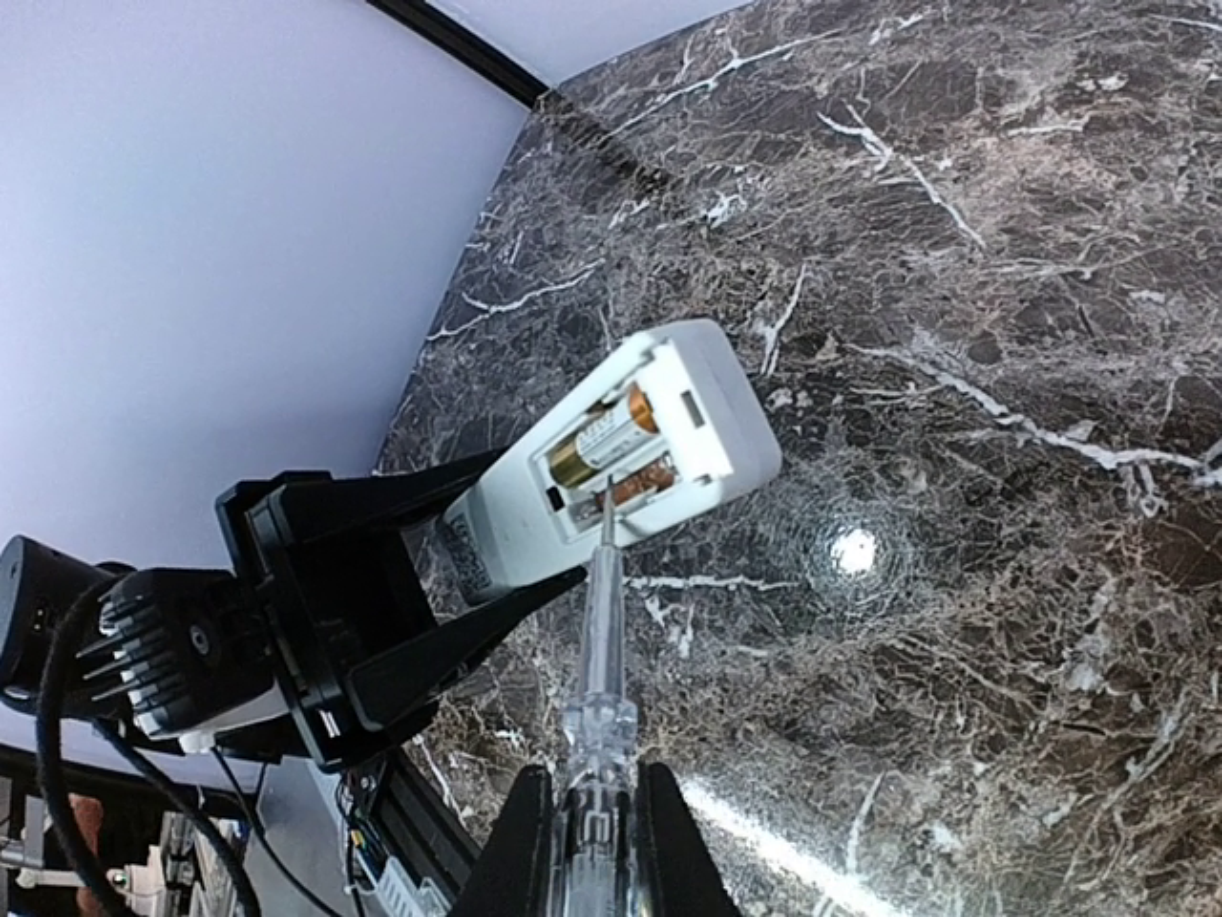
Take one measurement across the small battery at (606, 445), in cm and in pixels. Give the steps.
Actual size: about 1.0 cm
Endpoints: (589, 423), (618, 461)
Size in pixels = sqrt((618 - 589)^2 + (461 - 423)^2) = 48 px
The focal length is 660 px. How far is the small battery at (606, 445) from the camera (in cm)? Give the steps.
Distance from the camera = focal length * actual size / size in pixels = 660 * 1.0 / 48 = 13.8 cm
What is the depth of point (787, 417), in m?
0.325
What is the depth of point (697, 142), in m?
0.458
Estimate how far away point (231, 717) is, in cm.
13.8
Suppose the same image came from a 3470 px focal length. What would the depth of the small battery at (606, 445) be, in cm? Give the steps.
Distance from the camera = focal length * actual size / size in pixels = 3470 * 1.0 / 48 = 72.3 cm
